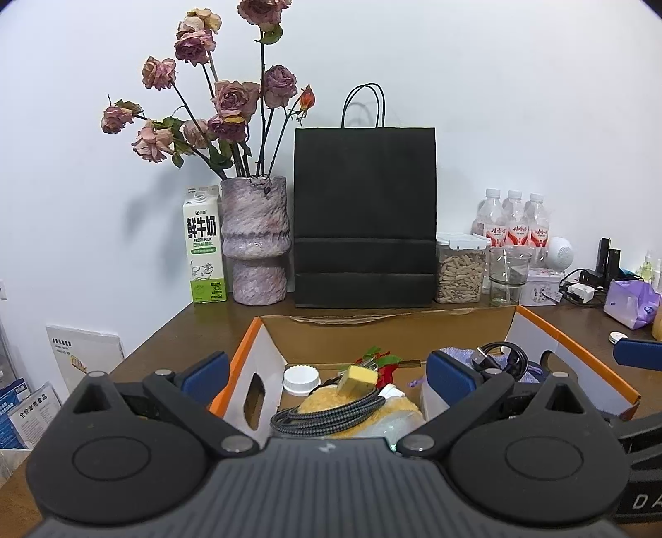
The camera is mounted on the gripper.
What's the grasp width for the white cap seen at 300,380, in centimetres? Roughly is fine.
approx. 4 centimetres
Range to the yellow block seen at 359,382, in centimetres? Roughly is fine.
approx. 20 centimetres
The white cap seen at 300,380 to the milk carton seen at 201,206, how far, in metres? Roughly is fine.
approx. 0.40 metres
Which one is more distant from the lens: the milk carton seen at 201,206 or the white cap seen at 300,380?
the milk carton
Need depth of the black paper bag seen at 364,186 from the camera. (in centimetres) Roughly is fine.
approx. 51 centimetres
